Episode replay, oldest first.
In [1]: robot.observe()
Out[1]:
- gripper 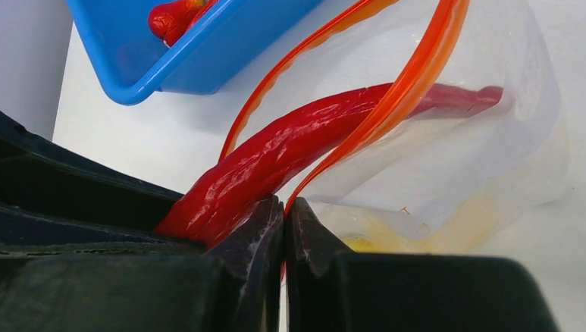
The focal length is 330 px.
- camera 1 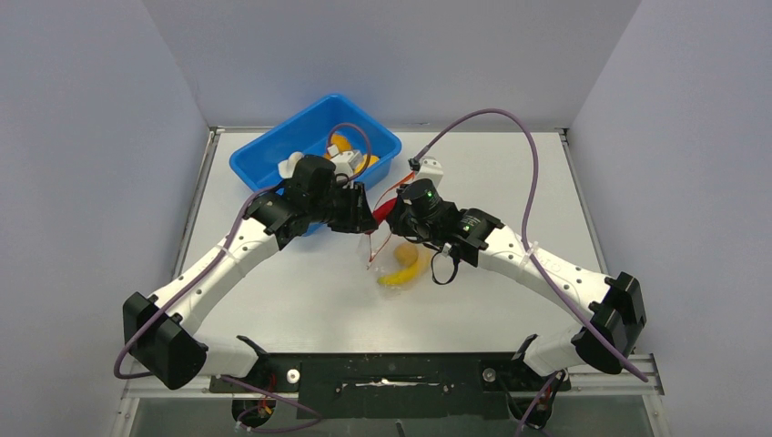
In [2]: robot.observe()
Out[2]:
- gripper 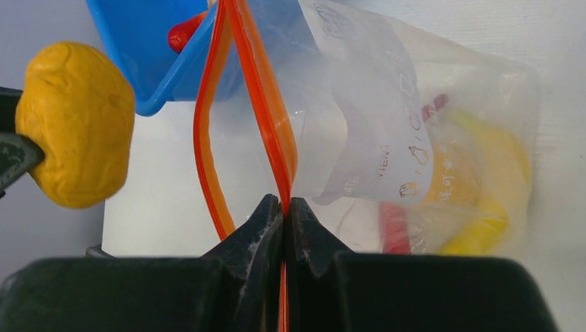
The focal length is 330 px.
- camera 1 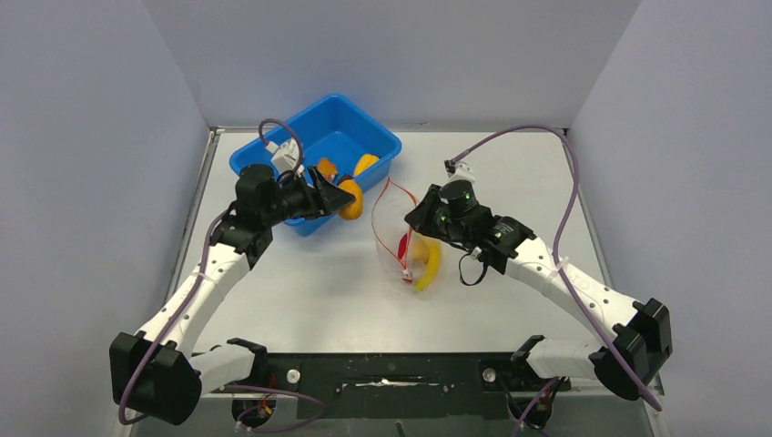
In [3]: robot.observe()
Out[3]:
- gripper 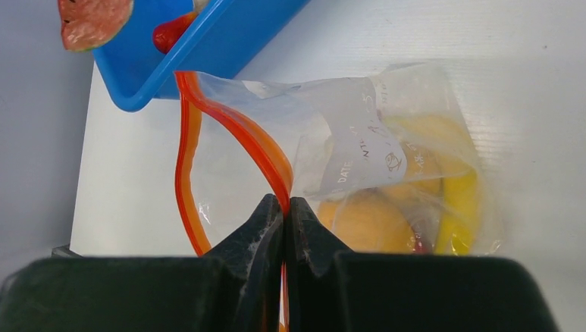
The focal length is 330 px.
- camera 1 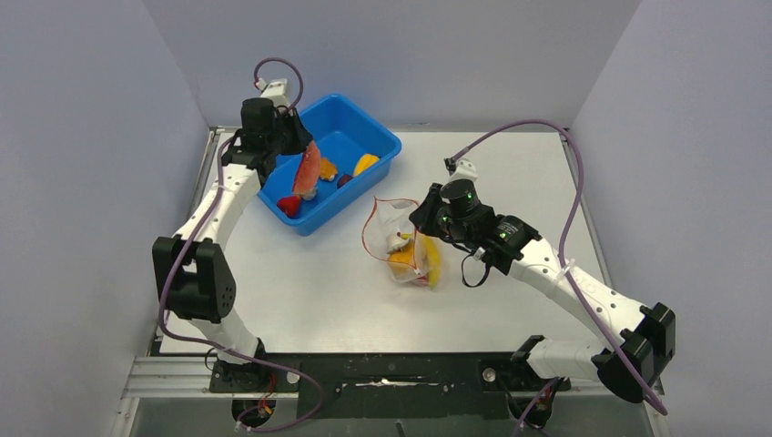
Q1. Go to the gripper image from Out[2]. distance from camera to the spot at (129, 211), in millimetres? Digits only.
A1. 603

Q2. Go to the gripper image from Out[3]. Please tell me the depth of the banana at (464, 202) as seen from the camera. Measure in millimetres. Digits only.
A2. 302

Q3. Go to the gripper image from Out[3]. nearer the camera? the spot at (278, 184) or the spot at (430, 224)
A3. spot at (278, 184)

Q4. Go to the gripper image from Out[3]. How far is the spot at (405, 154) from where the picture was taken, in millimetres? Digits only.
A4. 301

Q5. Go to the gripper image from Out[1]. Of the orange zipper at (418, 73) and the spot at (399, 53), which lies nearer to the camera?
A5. orange zipper at (418, 73)

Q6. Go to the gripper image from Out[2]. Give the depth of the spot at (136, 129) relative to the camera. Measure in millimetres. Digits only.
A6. 590

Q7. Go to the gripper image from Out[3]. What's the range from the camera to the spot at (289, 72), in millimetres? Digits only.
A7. 410

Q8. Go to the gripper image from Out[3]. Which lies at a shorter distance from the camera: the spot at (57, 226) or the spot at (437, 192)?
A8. spot at (437, 192)

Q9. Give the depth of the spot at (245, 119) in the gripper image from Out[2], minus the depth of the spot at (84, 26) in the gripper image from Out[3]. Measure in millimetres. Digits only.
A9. 153

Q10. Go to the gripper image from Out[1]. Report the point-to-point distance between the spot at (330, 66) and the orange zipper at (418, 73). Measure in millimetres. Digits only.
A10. 251

